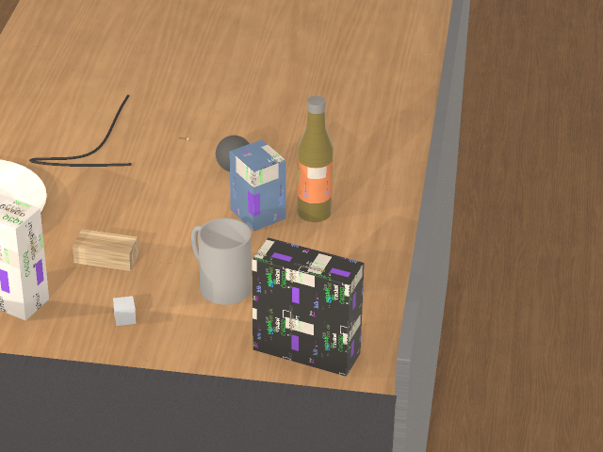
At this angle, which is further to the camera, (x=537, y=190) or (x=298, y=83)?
(x=537, y=190)

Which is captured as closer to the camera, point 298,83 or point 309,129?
point 309,129

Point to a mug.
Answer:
(223,260)

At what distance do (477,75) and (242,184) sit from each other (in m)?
2.220

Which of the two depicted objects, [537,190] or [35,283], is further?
[537,190]

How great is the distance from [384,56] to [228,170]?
1.694 feet

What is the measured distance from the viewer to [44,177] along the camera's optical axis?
3083 millimetres

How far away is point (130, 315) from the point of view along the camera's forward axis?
108.23 inches

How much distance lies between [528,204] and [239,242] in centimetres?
184.4

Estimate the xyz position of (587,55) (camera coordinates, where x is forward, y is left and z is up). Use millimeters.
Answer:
(5136, -855, 511)

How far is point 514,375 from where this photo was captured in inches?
156.97

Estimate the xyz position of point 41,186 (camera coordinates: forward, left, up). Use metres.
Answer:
(3.020, 0.456, 0.069)

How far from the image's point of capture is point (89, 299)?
2808 millimetres

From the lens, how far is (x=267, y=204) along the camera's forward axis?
2.945 meters

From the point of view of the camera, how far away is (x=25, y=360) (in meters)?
2.198

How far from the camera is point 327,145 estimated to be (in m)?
2.905

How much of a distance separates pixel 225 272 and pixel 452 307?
1507 millimetres

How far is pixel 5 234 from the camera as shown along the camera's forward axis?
8.767 feet
